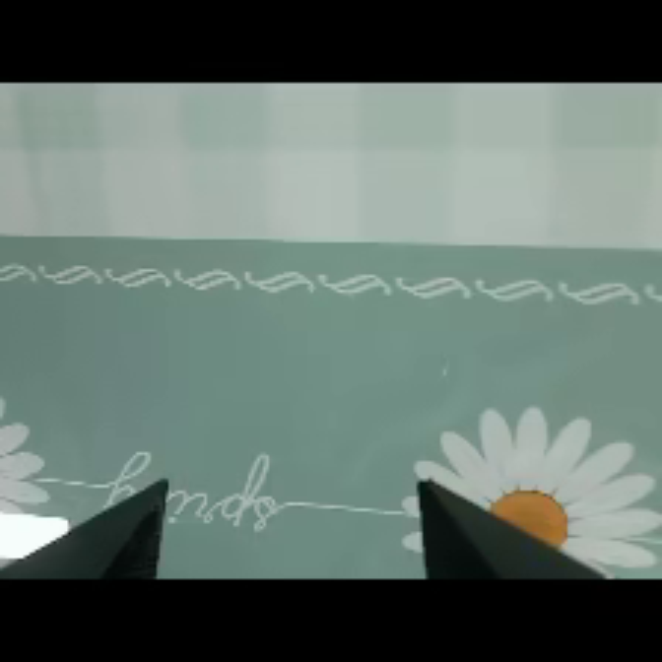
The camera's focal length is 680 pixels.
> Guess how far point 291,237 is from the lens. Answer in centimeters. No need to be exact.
About 32 centimeters from the camera.
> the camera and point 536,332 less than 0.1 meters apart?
no
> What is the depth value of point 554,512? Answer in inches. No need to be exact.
About 13 inches from the camera.
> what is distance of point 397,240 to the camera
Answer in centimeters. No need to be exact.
Roughly 31 centimeters.
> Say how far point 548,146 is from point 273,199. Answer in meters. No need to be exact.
Looks like 0.12 meters.
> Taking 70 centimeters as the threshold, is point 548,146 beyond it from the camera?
no
